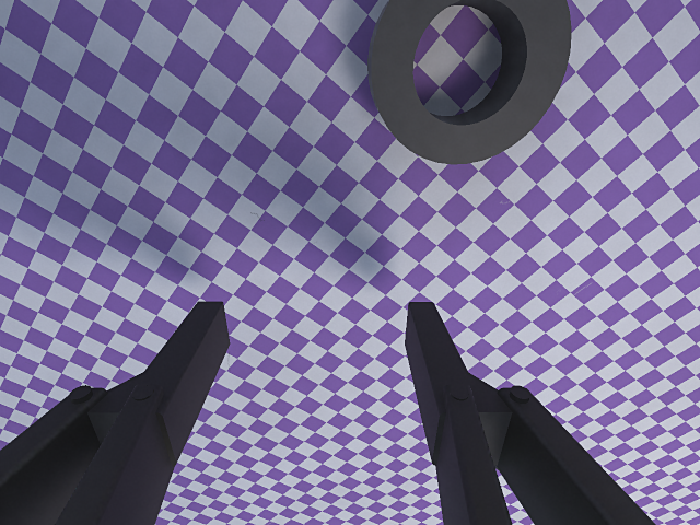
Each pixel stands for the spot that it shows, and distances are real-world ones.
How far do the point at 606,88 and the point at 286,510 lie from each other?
0.29 metres

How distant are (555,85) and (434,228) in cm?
6.2

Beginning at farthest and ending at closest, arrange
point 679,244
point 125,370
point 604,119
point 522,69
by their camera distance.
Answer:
point 125,370, point 679,244, point 604,119, point 522,69

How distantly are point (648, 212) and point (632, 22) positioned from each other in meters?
0.07

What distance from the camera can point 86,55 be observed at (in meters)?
0.12

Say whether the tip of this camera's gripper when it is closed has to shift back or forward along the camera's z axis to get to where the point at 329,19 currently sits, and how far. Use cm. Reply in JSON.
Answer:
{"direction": "back", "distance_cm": 2.2}

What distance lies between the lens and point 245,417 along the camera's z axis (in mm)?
205

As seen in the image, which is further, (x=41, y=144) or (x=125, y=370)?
(x=125, y=370)

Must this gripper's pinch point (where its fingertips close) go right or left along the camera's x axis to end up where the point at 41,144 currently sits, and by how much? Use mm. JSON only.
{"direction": "left", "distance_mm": 98}

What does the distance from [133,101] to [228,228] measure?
0.05 m

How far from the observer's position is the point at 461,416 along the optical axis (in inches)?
3.33

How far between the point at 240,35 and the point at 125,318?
0.13m

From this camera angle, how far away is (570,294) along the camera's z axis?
16.7 centimetres

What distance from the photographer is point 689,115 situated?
0.13 meters

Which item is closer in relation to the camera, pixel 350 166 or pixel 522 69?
pixel 522 69

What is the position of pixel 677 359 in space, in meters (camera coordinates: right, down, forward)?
(0.166, 0.049, 0.188)

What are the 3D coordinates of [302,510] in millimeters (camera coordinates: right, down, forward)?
(-32, 168, 252)

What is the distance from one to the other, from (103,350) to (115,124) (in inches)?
4.37

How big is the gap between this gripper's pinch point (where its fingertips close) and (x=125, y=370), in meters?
0.12

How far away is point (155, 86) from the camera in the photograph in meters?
0.12

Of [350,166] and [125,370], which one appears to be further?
[125,370]

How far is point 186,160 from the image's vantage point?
0.14 metres

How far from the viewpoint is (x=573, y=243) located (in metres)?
0.15

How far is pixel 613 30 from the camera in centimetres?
11.8

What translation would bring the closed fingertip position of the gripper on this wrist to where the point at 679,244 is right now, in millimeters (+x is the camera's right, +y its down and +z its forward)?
(150, -30, 18)

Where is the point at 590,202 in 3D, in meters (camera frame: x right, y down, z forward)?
(0.094, -0.023, 0.146)

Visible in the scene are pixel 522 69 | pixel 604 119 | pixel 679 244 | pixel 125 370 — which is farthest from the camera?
pixel 125 370
